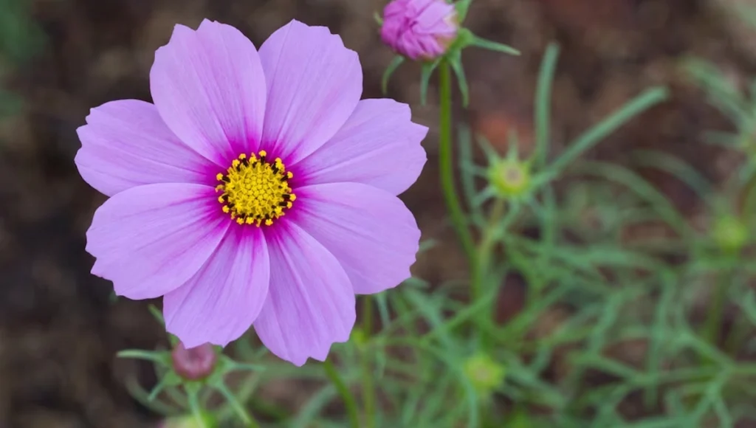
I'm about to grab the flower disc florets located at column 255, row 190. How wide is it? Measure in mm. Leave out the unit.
15
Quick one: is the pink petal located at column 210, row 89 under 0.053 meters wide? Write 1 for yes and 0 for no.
1
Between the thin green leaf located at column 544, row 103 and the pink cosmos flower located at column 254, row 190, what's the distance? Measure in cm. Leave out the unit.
9
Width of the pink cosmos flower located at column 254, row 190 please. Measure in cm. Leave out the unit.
7
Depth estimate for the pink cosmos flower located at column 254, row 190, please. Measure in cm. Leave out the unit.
25
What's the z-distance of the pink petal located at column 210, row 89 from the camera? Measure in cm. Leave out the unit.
24
